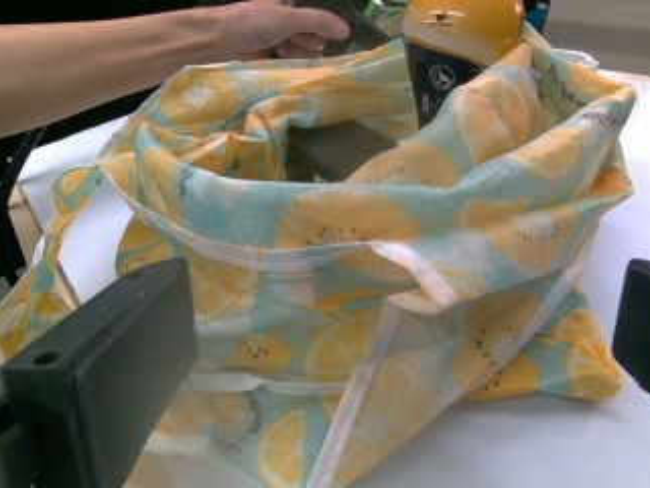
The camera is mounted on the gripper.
### Now determine: the fruit-print cloth bag at x=360, y=265 or the spot at x=518, y=448, which is farther from the camera?
the spot at x=518, y=448

### Depth of the spot at x=492, y=460 from the viewer?
16.6 centimeters

### Give me the range from the camera to the spot at x=502, y=133.
16.5 centimeters

